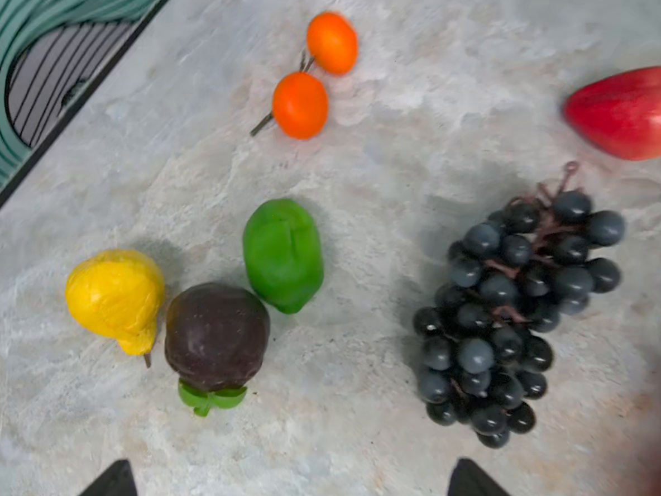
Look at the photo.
**Question:** How far left or right of the fingertips is the smooth yellow lemon @ [115, 290]? Round it.
**Answer:** left: 4 inches

**Question:** How far ahead of the fingertips is the red strawberry @ [640, 111], measured along the gripper's pointing direction? Round it.
**Answer:** roughly 8 inches

**Question:** please estimate depth for the smooth yellow lemon @ [115, 290]
Round it.
**Answer:** roughly 8 inches

**Question:** How far left or right of the fingertips is the red strawberry @ [640, 111]? Round it.
**Answer:** right: 9 inches

